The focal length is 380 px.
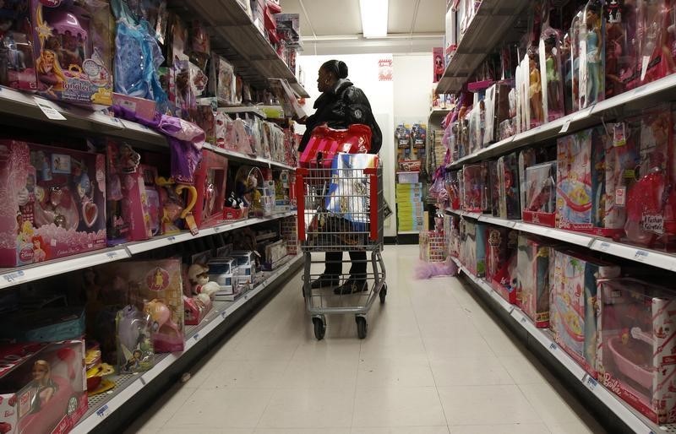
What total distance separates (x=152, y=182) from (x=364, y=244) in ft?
3.97

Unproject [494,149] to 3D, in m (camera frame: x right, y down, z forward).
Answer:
(1.00, -0.43, 2.44)

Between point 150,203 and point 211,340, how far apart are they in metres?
0.88

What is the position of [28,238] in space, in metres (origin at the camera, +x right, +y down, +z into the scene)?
(-0.85, 0.06, 1.04)

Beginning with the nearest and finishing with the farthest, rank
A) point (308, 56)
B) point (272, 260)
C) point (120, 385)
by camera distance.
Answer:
point (120, 385)
point (272, 260)
point (308, 56)

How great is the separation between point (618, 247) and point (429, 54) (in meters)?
6.24

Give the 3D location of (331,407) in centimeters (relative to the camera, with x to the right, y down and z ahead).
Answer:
(-2, 75, 150)

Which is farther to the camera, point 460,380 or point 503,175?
point 503,175

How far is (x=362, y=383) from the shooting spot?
1681mm

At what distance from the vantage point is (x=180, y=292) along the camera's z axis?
64.4 inches

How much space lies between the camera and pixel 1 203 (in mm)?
983

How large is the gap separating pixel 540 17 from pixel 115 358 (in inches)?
102

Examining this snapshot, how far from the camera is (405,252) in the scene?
5598 millimetres

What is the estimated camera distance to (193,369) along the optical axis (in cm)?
188

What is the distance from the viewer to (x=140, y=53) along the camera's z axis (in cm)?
153

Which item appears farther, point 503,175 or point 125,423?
point 503,175

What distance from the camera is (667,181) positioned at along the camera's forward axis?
39.8 inches

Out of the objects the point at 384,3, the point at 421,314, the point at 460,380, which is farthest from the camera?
the point at 384,3

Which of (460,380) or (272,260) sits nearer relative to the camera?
(460,380)

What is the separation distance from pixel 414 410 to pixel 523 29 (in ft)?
8.17

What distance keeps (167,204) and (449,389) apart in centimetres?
150

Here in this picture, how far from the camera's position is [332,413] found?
1456 mm

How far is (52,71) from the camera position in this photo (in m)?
1.03
